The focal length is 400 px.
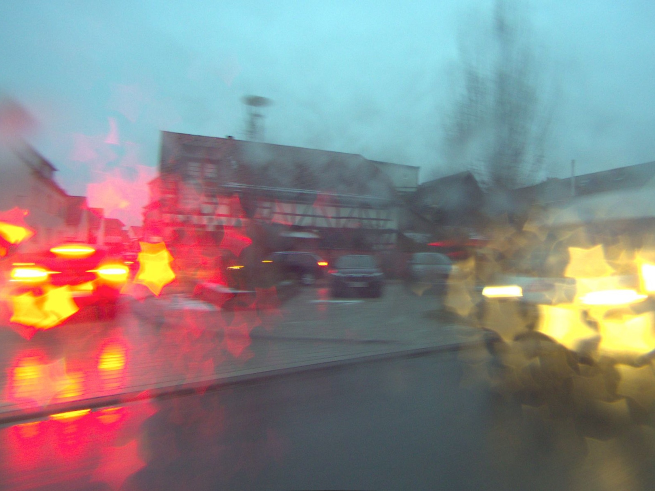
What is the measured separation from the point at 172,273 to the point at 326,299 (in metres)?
14.2

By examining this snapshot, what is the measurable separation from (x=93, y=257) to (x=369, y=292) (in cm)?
798

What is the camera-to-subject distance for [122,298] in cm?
839

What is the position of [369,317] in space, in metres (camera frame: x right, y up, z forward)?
(0.89, -1.48, 8.59)

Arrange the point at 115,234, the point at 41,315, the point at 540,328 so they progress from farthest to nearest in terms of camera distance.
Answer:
the point at 115,234, the point at 41,315, the point at 540,328

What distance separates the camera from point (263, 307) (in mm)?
9857

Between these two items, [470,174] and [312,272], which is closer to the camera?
[470,174]

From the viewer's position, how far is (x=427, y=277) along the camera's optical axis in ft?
46.9

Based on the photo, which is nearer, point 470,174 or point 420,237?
point 470,174

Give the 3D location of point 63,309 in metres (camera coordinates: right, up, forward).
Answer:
(-5.07, -1.19, 7.81)

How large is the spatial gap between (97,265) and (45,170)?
36.7m

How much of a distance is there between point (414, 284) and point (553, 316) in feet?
30.3

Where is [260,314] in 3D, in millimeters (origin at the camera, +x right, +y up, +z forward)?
(-1447, -1432, 8737)

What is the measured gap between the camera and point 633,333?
4570mm

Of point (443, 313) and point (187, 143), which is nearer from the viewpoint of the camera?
point (443, 313)

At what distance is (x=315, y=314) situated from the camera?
8.71 meters

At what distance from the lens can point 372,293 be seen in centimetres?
1284

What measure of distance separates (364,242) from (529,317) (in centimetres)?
2157

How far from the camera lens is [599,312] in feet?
15.7

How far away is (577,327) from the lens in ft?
16.4

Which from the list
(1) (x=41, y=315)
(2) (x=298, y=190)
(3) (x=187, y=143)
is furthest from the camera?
(2) (x=298, y=190)

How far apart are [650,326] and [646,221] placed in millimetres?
1818

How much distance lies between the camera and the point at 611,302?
4.73m
